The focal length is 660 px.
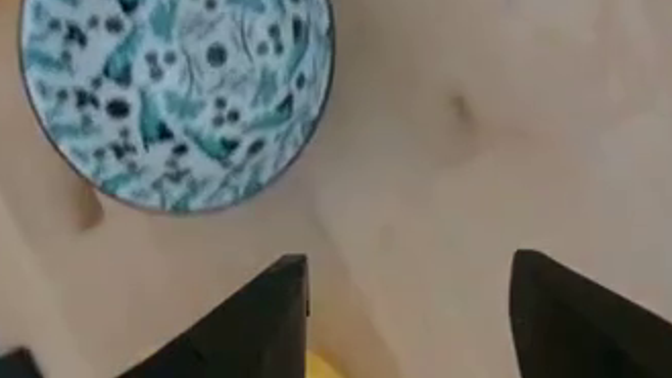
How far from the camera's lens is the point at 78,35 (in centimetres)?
26.0

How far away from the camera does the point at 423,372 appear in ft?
0.955

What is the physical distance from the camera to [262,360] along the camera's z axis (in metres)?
0.071

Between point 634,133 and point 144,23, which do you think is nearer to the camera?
point 634,133

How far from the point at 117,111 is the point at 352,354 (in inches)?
5.73

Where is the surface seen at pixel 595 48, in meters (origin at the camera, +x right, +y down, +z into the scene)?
(0.100, -0.055, 0.253)

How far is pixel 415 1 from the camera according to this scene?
264mm

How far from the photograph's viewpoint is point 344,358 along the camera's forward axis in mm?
298

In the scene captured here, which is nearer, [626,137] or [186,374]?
[186,374]

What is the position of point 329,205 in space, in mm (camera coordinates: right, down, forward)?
(-3, 7, 287)

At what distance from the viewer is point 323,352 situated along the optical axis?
299 mm

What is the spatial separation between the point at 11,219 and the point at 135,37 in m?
0.116

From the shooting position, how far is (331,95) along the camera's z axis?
10.94 inches

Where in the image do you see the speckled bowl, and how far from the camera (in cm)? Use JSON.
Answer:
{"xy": [178, 37], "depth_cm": 27.9}

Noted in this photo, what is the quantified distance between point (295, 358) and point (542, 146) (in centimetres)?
19.9

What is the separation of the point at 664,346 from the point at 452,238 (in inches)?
8.12

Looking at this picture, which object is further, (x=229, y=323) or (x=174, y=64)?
(x=174, y=64)

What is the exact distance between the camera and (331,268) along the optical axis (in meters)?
0.292
